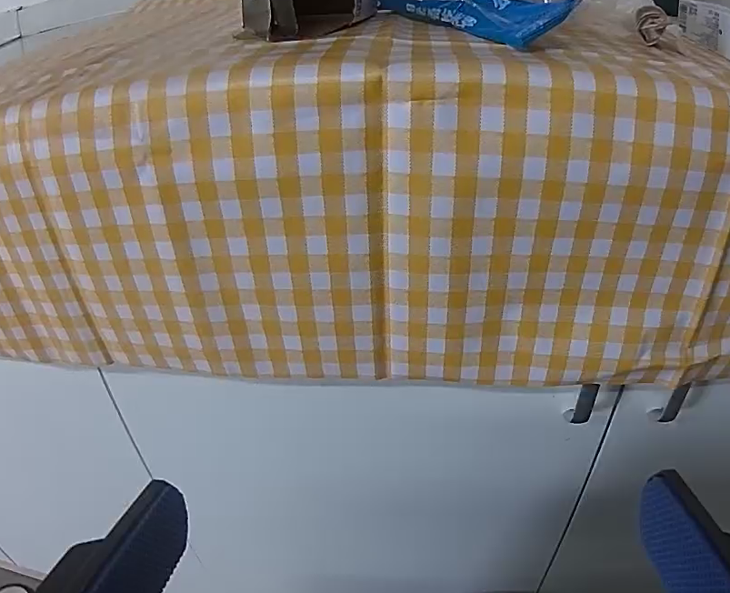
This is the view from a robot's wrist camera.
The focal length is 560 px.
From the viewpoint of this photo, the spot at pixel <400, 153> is 255 mm away.
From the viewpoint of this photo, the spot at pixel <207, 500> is 504 mm away.
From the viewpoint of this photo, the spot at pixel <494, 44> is 287 mm away.
